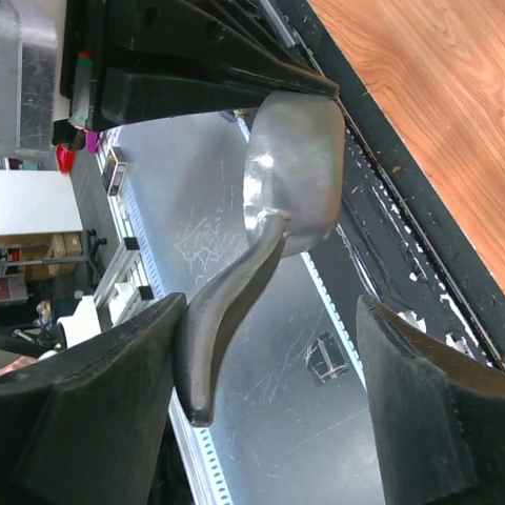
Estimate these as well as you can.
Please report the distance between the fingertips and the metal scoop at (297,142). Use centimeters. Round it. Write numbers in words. seven centimetres
